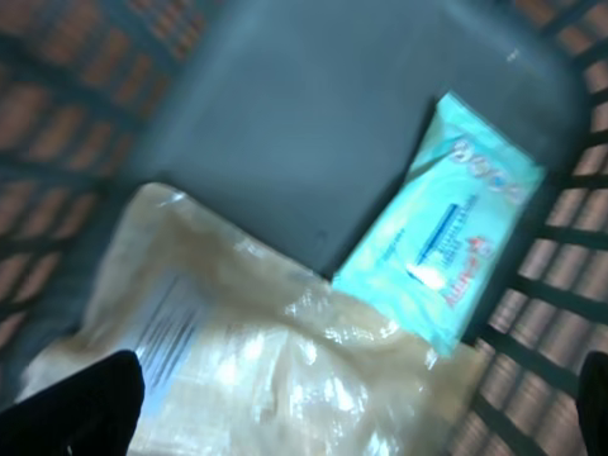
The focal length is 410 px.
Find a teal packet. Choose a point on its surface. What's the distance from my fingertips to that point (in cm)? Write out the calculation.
Where the fingertips would meet: pixel (350, 375), depth ≈ 9.5 cm
Teal packet: pixel (417, 270), depth ≈ 23.8 cm
Ahead = object depth − fingertip depth = 23.8 − 9.5 = 14.3 cm
Right of the fingertips ≈ 3.7 cm
Down from the fingertips ≈ -1.0 cm
Total distance = √(ahead² + right² + down²) = √(14.3² + 3.7² + (-1.0)²) = 14.8 cm
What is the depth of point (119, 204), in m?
0.222
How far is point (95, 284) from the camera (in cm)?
21.6
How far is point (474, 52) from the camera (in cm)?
24.7
